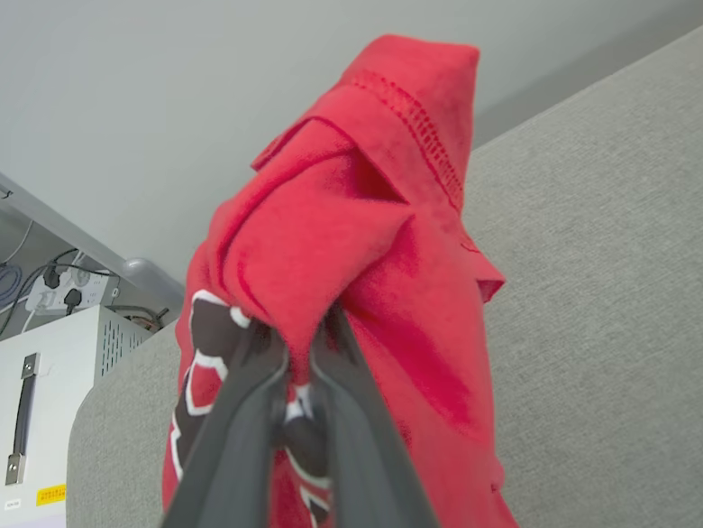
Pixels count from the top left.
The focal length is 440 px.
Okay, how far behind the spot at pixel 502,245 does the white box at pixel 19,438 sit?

By about 248 mm.

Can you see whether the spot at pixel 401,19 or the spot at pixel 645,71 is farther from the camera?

It would be the spot at pixel 401,19.

